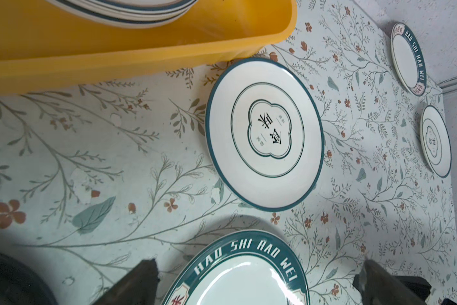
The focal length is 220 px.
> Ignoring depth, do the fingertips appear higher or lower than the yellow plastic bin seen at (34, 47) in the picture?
Lower.
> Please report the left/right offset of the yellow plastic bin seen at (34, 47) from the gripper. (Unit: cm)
17.3 cm left.
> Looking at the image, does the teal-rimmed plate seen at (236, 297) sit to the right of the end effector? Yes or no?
No.
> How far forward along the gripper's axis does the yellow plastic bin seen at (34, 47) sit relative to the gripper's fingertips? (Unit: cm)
12.5 cm.
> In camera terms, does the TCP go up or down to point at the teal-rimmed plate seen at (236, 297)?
Down.
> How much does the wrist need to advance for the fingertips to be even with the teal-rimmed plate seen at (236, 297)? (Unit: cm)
7.7 cm.
